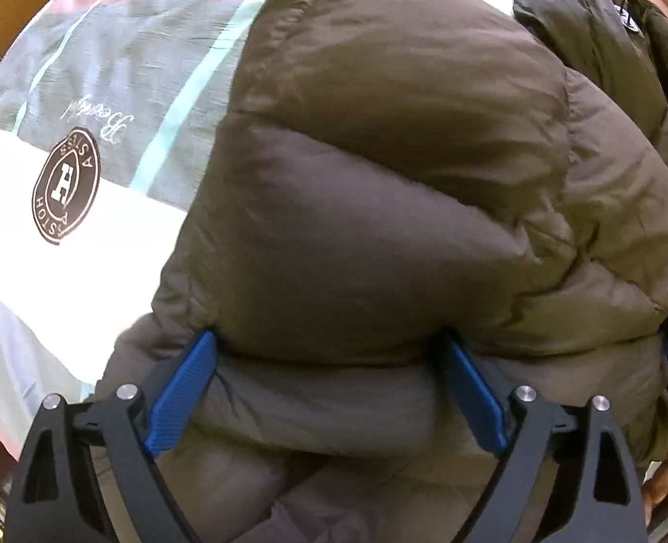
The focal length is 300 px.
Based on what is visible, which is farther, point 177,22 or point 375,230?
point 177,22

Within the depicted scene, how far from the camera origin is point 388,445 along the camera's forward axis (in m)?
0.104

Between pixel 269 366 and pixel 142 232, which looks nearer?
pixel 269 366

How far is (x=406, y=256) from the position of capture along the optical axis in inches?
3.35

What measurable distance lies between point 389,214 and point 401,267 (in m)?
0.016

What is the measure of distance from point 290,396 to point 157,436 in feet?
0.182

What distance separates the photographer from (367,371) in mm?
110

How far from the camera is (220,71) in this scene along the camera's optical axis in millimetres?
157

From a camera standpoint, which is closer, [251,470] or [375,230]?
[375,230]

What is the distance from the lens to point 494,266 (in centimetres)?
8.7

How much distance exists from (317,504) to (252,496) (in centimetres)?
3.6

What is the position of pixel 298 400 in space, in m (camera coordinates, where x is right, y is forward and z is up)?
(-0.013, 0.106, -0.048)

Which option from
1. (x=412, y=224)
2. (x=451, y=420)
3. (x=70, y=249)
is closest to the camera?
(x=412, y=224)

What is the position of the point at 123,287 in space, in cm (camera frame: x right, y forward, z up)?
(-12.8, 15.2, -1.2)

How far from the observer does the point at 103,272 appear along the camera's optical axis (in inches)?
5.93

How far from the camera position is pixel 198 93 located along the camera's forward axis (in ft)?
0.514

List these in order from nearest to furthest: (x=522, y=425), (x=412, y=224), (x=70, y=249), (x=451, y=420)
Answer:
(x=522, y=425)
(x=412, y=224)
(x=451, y=420)
(x=70, y=249)

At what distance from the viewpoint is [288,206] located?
0.084 meters

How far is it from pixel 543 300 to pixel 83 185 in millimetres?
273

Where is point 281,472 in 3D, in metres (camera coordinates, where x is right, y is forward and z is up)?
(-0.026, 0.128, -0.104)

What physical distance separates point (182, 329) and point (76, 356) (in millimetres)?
132

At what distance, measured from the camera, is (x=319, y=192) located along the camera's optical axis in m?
0.083

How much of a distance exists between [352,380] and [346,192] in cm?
6.9
